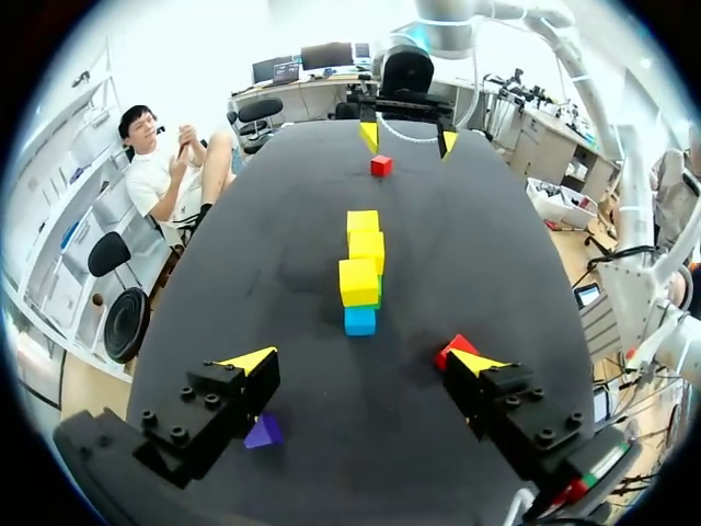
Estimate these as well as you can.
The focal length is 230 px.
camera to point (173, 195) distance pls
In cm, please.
Roughly 84.8 centimeters.
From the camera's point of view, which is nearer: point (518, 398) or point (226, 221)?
Point (518, 398).
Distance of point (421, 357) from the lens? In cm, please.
Roughly 23.1 centimeters.
